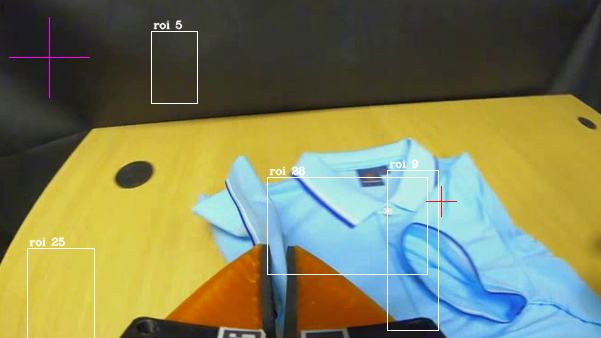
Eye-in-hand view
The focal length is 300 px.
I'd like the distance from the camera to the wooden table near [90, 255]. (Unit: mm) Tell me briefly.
207 mm from the camera.

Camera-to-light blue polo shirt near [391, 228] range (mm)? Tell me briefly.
254 mm, roughly.

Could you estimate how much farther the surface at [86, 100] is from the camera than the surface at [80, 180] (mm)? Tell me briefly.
It's 49 mm farther away.

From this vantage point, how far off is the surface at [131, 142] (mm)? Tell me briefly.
The surface at [131, 142] sits about 350 mm away.

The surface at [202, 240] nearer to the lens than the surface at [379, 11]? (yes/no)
yes

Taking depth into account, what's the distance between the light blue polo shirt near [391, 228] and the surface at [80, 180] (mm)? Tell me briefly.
roughly 354 mm

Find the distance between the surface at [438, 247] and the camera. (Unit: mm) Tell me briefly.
It's roughly 208 mm from the lens.

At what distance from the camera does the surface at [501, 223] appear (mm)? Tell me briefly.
The surface at [501, 223] sits about 230 mm away.

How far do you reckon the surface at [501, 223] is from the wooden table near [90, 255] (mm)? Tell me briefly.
Estimated: 384 mm.

